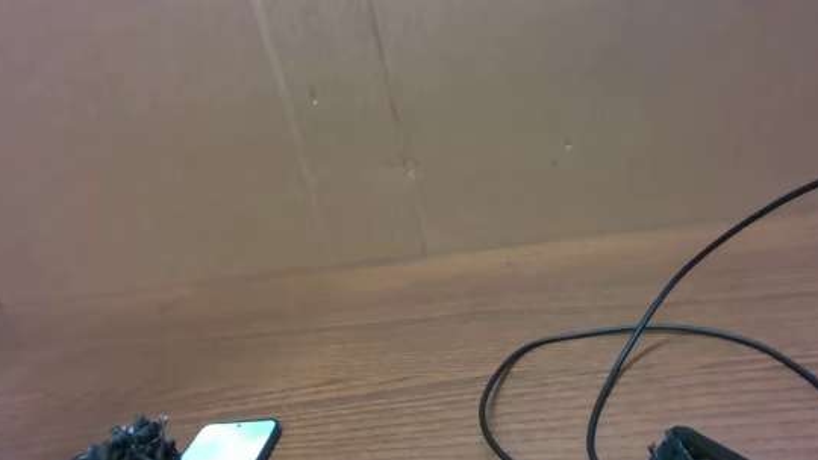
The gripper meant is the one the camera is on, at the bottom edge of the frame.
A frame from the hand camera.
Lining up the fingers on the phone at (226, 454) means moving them 154 mm left and 217 mm down.
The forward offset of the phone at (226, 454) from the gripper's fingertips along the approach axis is 213 mm.
